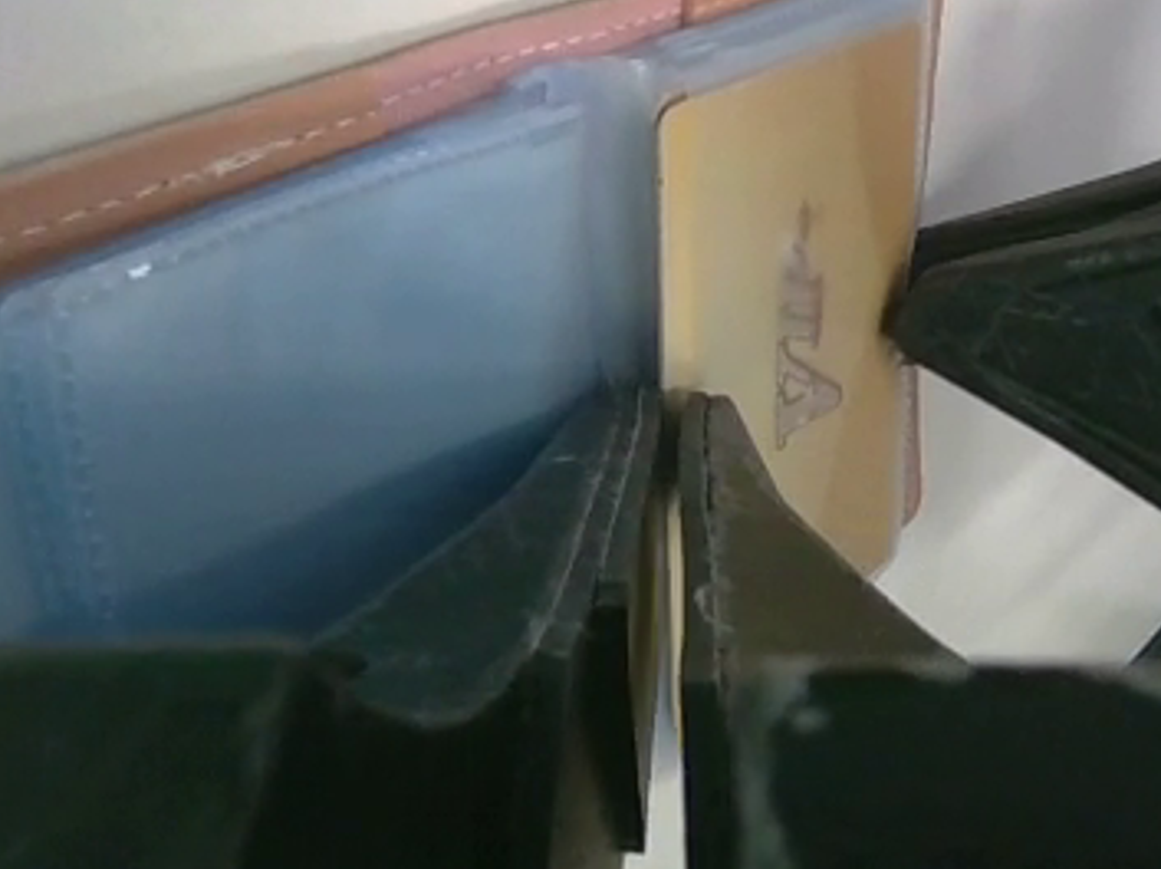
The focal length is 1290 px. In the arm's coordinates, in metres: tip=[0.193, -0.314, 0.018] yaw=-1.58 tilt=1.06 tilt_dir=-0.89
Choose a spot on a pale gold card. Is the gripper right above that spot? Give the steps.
Pale gold card: pixel (787, 169)
Going straight down, the gripper lands at: (620, 387)
Offset right in the picture ~ 0.021 m
Offset up in the picture ~ 0.024 m
Picture right, in the arm's axes = (cos(yaw), sin(yaw)) = (cos(-1.58), sin(-1.58)) = (-0.009, -1.000)
Picture up, in the arm's axes = (-sin(yaw), cos(yaw)) = (1.000, -0.009)
Move = offset right * picture right + offset up * picture up = 0.021 * (-0.009, -1.000) + 0.024 * (1.000, -0.009) = (0.024, -0.021) m
Goal = tip + move = (0.193, -0.314) + (0.024, -0.021) = (0.217, -0.335) m
Length of the move = sqrt(0.024**2 + (-0.021)**2) = 0.032 m
Lined up (within 0.02 m)? 0.032 >= 0.02, so no
